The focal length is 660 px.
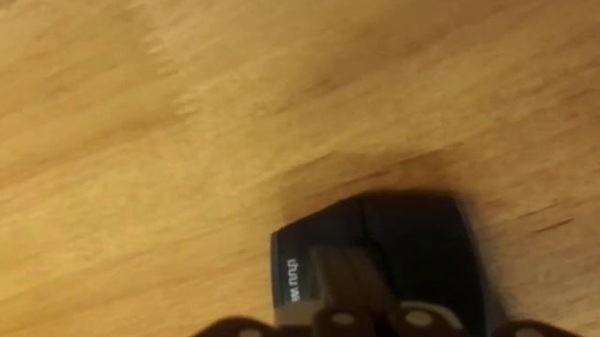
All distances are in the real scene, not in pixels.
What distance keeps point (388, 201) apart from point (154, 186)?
7.0cm

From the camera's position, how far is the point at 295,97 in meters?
0.189

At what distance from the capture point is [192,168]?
198 millimetres

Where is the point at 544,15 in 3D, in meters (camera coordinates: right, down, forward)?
(0.060, -0.038, 0.179)

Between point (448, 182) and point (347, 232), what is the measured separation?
3.3 centimetres

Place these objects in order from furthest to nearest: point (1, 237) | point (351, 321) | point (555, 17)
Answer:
1. point (1, 237)
2. point (555, 17)
3. point (351, 321)

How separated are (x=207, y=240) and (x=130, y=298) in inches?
1.41

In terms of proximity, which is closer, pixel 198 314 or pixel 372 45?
pixel 372 45

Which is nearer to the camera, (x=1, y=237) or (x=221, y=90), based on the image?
(x=221, y=90)

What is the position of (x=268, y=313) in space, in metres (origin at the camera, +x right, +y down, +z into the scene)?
(-0.010, 0.048, 0.215)

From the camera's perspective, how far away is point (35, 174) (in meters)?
0.201

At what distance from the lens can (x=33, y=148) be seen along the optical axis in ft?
0.649

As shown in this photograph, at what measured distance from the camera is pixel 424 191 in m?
0.197

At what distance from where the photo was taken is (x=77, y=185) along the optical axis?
20.2 centimetres

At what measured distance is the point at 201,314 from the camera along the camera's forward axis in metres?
0.217

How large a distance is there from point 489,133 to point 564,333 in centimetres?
7.5

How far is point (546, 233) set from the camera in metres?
0.201

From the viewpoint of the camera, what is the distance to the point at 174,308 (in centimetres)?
21.6

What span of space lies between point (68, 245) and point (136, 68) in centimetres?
6.5

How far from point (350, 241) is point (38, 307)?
113 millimetres

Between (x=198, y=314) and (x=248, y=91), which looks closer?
(x=248, y=91)

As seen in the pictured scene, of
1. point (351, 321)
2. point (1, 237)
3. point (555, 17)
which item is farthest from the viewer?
point (1, 237)

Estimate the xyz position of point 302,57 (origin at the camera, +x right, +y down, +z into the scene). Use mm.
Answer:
(0, -30, 185)
